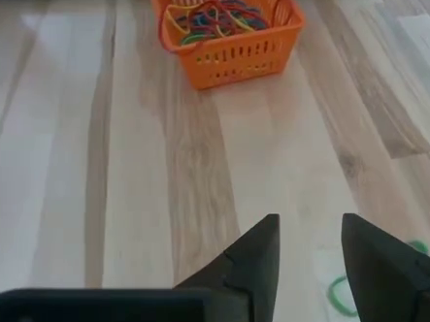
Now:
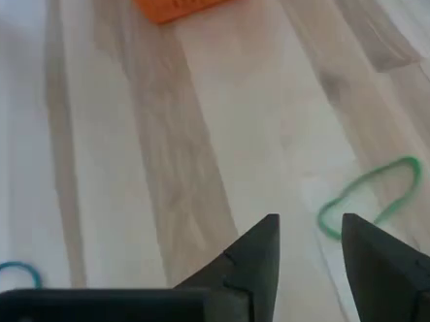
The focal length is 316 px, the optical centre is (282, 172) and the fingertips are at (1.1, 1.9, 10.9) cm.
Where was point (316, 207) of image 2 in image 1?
[328, 280]
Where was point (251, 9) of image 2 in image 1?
[282, 86]
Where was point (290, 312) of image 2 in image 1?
out of view
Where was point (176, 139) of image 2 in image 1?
[203, 198]
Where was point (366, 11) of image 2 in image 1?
[384, 101]
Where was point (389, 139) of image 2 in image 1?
[399, 221]
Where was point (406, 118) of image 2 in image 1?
[415, 204]
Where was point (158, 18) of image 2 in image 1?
[199, 85]
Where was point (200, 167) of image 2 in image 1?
[223, 227]
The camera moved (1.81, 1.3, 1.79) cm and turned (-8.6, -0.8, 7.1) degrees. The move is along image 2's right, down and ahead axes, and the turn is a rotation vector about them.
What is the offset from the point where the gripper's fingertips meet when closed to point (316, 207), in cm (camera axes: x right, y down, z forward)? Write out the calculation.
In image 1: (328, 280)
Lens distortion: small
With the camera's turn undone = (328, 280) rotated by (8.6, 0.8, -7.1) degrees = (340, 223)
Parallax in x = 340 − 316 = 24 px
Pixels from centre = 340 − 282 = 58 px
Depth = (focal length × move right − pixels from centre × move ahead) / parallax = (316 × 1.81 − 58 × 1.79) / 24 = (571.96 − 103.82) / 24 = 468.14 / 24 = 19.5 cm
Right of the camera = (x − centre x) × depth / focal length = (316 − 282) × 19.5 / 316 = 2.1 cm
Down from the camera = (y − centre y) × depth / focal length = (207 − 172) × 19.5 / 316 = 2.2 cm
From the fingertips = (right, down, depth) − fingertips = (2.1, 2.2, 19.5) − (1.1, 1.9, 10.9) = (1.0, 0.3, 8.6) cm
Would closing now pinch that exact spot? no
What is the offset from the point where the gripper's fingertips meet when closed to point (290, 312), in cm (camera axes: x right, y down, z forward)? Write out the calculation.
In image 1: out of view, so can't triangulate
Depth ≈ 17.2 cm
Right of the camera = (x − centre x) × depth / focal length = (290 − 282) × 17.2 / 316 = 0.4 cm
Down from the camera = (y − centre y) × depth / focal length = (312 − 172) × 17.2 / 316 = 7.6 cm
From the fingertips = (right, down, depth) − fingertips = (0.4, 7.6, 17.2) − (1.1, 1.9, 10.9) = (-0.7, 5.7, 6.3) cm
Would closing now pinch that exact spot? no
